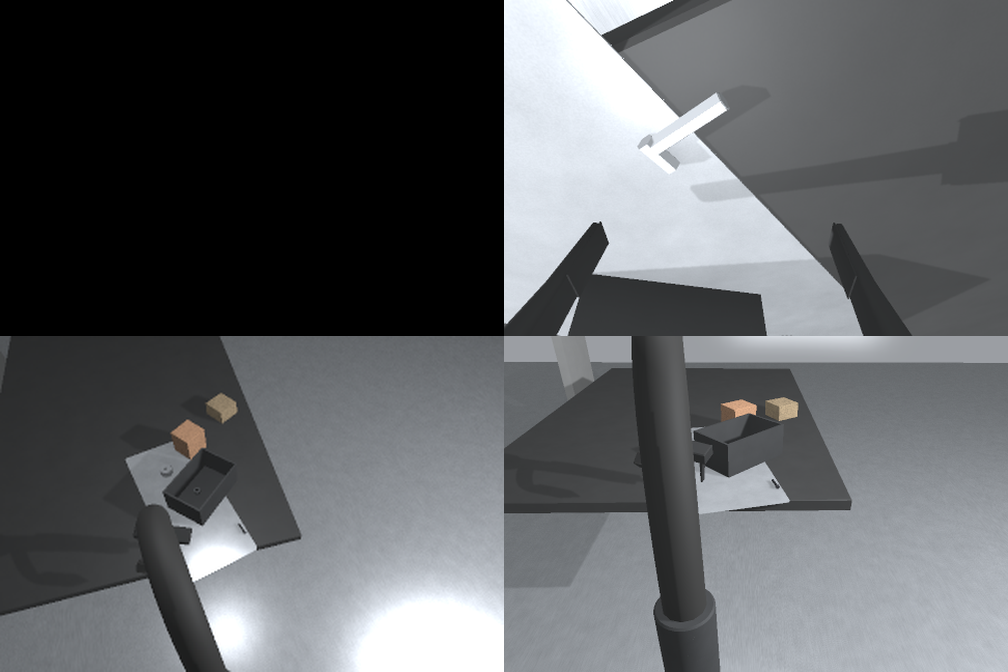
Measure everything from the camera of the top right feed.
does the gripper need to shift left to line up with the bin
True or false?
true
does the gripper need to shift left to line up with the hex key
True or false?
true
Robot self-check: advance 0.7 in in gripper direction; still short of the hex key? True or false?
false
